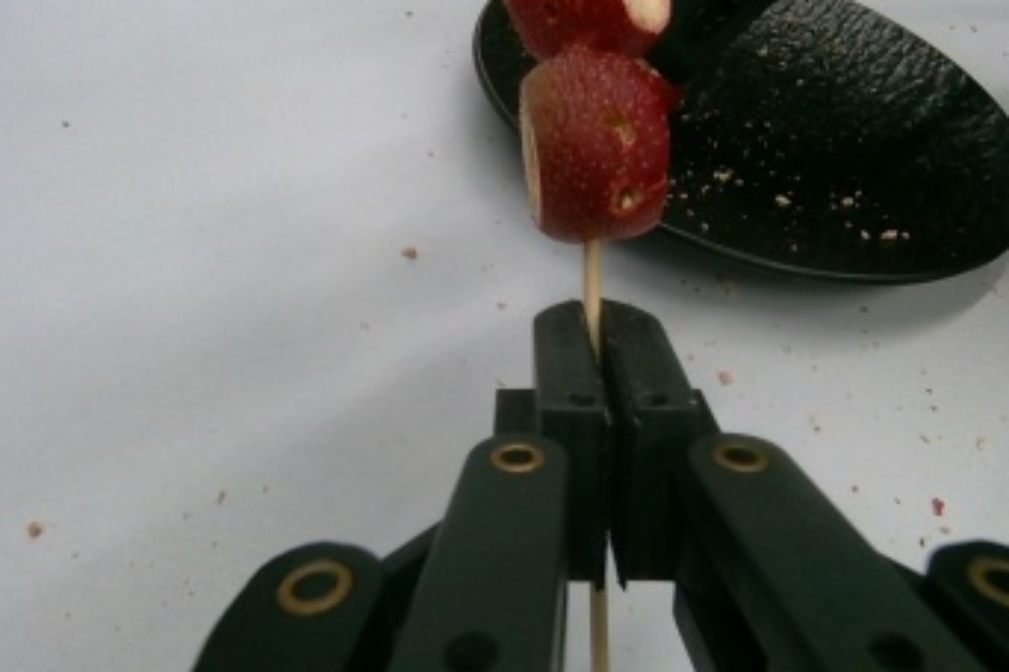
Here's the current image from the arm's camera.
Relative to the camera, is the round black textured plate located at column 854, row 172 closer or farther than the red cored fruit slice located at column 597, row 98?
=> Farther.
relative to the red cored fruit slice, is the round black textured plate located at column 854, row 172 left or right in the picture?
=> Right.
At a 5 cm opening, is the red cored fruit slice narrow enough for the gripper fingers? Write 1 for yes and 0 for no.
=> 1
